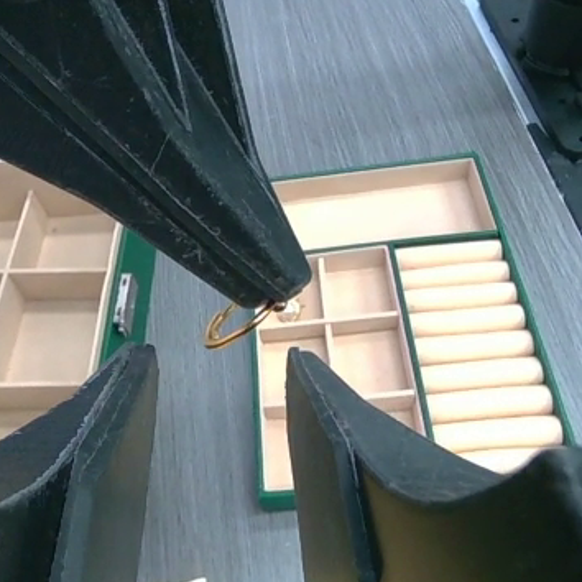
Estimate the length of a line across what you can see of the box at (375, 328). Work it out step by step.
Real span ≈ 15.4 cm
Edge pixels: (253, 350), (526, 303)
Apparent span = √((526 − 253)² + (350 − 303)²) = 277 px
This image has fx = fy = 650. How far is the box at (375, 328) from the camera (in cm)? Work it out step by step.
Depth = focal length × real span / apparent span = 650 × 15.4 / 277 = 36.1 cm
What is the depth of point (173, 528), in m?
0.334
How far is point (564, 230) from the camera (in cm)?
40.2
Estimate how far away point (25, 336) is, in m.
0.414
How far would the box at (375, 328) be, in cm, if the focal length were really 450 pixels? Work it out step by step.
Depth = focal length × real span / apparent span = 450 × 15.4 / 277 = 25.0 cm
